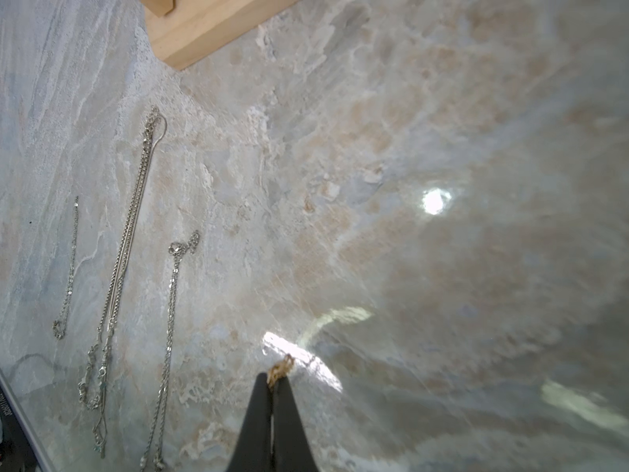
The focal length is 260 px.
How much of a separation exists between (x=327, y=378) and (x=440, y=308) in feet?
0.17

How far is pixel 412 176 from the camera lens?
0.10m

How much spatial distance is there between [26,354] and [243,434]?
37.4cm

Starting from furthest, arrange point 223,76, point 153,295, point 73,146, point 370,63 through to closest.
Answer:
point 73,146 > point 153,295 > point 223,76 > point 370,63

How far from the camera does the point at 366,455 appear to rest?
10.7cm

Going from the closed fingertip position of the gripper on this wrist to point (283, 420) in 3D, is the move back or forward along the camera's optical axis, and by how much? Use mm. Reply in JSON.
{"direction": "back", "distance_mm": 24}

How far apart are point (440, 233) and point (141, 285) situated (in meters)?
0.18

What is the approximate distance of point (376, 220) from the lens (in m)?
0.11

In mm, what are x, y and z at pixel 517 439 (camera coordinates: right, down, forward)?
(60, 57, 90)

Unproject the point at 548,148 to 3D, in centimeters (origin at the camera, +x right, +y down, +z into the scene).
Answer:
(6.6, -2.4, 8.8)

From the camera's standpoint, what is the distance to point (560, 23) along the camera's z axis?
87 mm

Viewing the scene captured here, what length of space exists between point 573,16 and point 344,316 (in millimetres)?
109

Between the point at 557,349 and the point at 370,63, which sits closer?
the point at 557,349

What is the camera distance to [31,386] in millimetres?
249

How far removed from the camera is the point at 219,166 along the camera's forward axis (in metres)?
0.14

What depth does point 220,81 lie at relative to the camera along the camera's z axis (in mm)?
138

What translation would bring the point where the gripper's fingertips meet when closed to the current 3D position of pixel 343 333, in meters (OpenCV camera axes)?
(0.025, -0.013, 0.017)

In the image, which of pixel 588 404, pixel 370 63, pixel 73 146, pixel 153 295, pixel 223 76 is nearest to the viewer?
pixel 588 404

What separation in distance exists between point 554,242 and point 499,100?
4.3 cm

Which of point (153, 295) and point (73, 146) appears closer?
point (153, 295)

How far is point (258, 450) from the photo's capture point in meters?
0.06

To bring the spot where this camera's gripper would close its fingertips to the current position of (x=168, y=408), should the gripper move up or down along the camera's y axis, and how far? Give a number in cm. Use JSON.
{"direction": "down", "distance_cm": 5.1}

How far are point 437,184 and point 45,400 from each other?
387 millimetres

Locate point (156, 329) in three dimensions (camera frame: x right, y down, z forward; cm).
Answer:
(-10.4, 5.7, 15.9)

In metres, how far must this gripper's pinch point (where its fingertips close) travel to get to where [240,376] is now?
0.05

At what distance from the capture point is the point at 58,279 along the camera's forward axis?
221 millimetres
